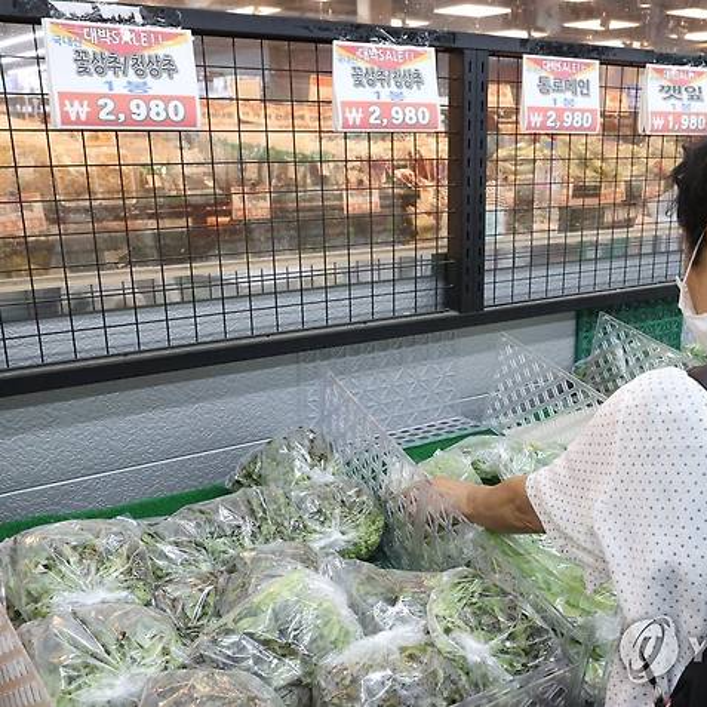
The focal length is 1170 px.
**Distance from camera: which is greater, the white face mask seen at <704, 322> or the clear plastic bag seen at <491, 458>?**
The clear plastic bag.

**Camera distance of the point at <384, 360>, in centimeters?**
178.1 centimeters.

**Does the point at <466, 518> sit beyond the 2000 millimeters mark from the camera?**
No.

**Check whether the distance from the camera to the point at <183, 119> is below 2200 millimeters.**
Yes.

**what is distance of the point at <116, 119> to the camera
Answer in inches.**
51.9 inches.

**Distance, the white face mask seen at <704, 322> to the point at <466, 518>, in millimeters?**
351 millimeters.

